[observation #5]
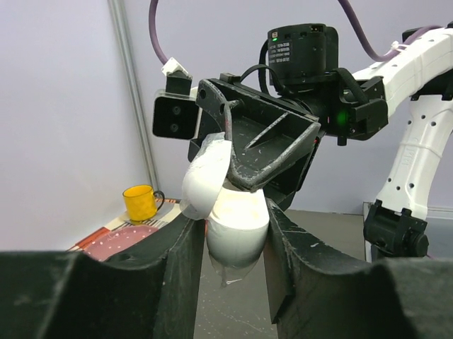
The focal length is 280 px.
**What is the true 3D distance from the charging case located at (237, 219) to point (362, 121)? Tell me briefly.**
23.2 cm or so.

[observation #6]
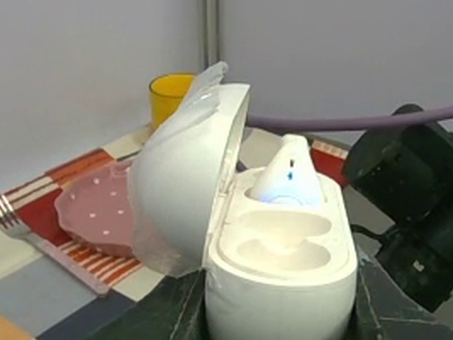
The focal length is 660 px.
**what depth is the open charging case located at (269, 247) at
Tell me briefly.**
About 11.0 cm from the camera.

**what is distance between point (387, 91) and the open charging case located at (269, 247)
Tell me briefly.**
About 87.8 cm apart.

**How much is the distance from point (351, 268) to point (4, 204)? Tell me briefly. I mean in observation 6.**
My estimate is 74.4 cm.

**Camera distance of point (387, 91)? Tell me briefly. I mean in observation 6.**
Roughly 94.8 cm from the viewpoint.

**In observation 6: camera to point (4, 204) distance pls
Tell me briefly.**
Depth: 79.6 cm.

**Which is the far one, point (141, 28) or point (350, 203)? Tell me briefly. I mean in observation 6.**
Point (141, 28) is further.

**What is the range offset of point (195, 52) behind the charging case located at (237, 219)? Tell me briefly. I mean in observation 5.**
Something like 70.6 cm.

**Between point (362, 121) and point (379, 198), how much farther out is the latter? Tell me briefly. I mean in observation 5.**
Point (379, 198) is 17.7 cm farther back.

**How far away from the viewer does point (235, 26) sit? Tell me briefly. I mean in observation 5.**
Approximately 74.8 cm.

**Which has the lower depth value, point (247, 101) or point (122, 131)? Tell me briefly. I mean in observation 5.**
Should be point (247, 101).

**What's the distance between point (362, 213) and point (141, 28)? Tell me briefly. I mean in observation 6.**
I get 44.1 cm.

